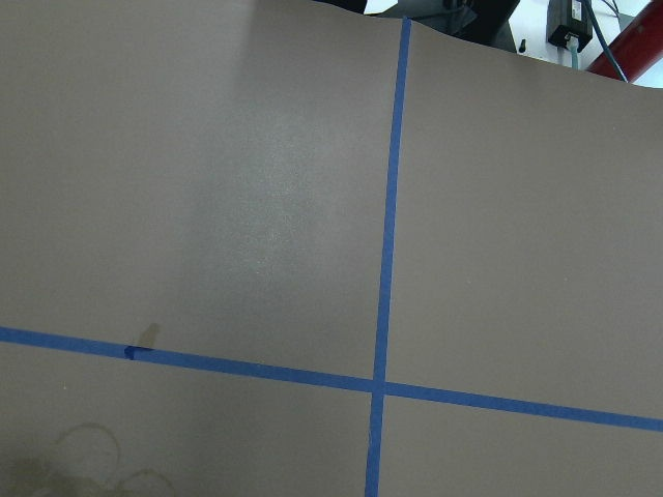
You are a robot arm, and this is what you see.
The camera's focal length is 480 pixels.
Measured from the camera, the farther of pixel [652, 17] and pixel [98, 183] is pixel [652, 17].
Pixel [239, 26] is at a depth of 19.2 inches.
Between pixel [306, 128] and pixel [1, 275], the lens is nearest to pixel [1, 275].
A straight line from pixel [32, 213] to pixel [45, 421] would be 6.2 inches long.
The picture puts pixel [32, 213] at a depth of 14.7 inches.
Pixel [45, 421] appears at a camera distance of 12.7 inches.
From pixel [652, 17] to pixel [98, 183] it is 26.2 inches.
